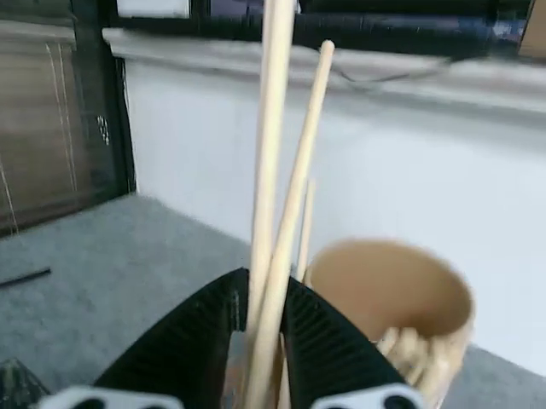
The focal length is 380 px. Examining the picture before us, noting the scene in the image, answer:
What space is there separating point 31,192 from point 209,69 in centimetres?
31.8

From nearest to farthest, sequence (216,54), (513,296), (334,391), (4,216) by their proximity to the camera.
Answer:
(334,391) → (513,296) → (216,54) → (4,216)

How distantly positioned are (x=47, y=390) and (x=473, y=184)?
40.6 cm

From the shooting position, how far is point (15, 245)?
511mm

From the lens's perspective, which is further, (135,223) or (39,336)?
(135,223)

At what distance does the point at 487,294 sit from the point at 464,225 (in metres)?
0.07

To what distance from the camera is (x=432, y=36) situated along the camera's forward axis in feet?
0.99

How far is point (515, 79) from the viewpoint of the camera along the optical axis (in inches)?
10.65

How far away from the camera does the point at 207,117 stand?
50.2 centimetres

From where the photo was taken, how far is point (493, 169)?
1.067 feet

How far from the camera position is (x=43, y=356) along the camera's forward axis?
359 millimetres

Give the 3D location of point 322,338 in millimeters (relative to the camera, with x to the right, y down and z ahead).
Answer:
(10, 34, 96)

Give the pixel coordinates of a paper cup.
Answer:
[388, 289]

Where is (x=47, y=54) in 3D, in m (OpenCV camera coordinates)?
(-0.312, -0.199, 0.508)

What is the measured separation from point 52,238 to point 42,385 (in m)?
0.26

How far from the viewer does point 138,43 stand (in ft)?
1.66

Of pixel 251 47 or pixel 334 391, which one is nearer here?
pixel 334 391

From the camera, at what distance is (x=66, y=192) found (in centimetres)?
58.8
